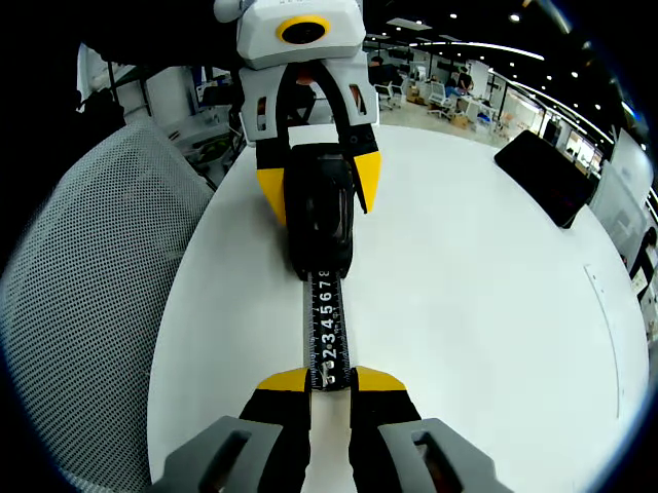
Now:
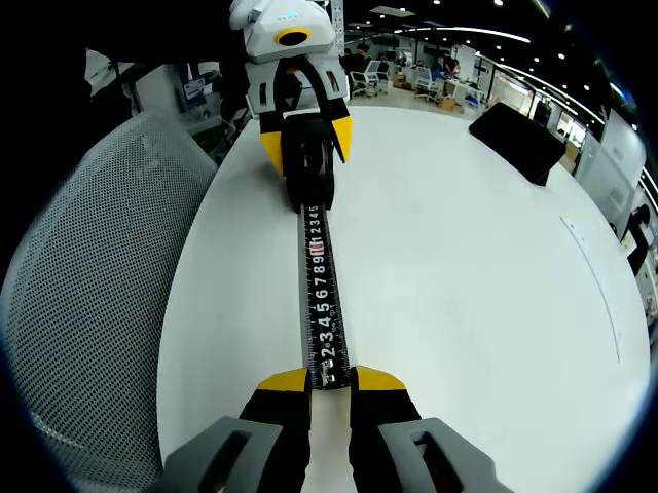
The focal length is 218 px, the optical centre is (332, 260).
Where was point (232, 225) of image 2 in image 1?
[217, 288]
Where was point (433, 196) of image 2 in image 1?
[463, 263]
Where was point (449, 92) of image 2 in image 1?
[462, 109]
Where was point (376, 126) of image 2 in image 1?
[396, 154]
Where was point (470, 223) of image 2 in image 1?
[501, 300]
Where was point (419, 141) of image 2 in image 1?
[446, 177]
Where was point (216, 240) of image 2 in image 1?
[198, 307]
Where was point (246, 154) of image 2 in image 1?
[243, 181]
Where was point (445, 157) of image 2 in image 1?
[475, 202]
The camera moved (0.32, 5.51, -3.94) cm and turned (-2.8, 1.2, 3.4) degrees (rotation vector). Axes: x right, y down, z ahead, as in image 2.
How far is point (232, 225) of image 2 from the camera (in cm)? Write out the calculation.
Match in image 1: (217, 288)
Lens distortion: too large to triangulate
Estimated depth ≈ 19.6 cm
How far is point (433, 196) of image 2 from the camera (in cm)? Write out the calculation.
Match in image 1: (463, 263)
Lens distortion: too large to triangulate
Estimated depth ≈ 20.6 cm
